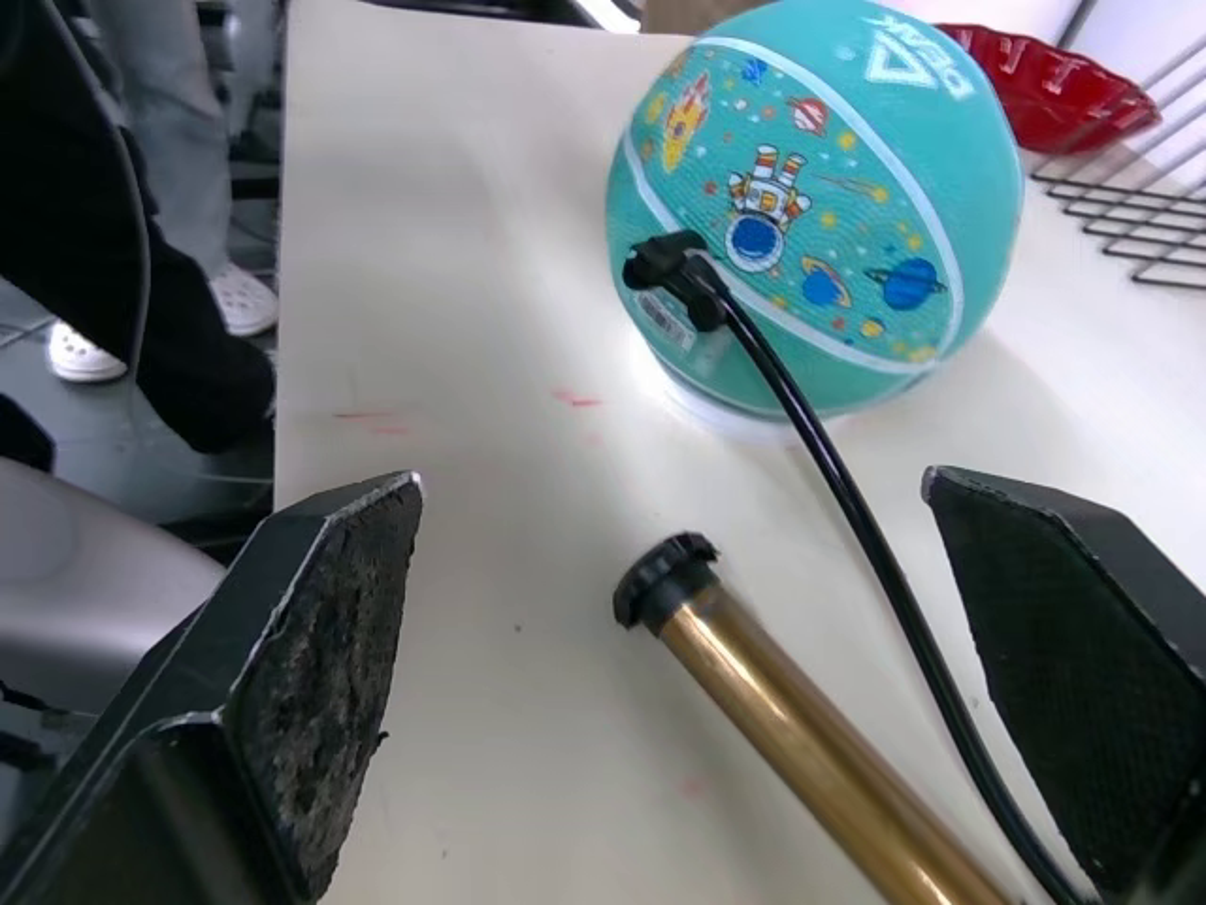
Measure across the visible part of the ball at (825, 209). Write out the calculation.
True span ~ 15.5 cm
Endpoints: (607, 209), (1020, 209)
Span in the image = 1020 - 607 = 413 px
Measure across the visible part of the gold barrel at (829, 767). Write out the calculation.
True span ~ 2.7 cm
Endpoints: (797, 797), (861, 739)
Span in the image = sqrt((861 - 797)**2 + (797 - 739)**2) = 86 px
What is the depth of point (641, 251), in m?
0.255
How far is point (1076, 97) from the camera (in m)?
0.643
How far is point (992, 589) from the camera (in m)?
0.085
